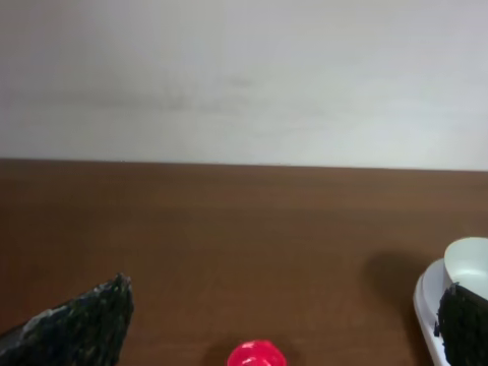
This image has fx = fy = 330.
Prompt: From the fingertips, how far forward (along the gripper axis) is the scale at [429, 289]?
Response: 0.22 metres forward.

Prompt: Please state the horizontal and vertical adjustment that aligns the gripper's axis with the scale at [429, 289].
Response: You'd move 0.16 metres to the right and 0.21 metres down.

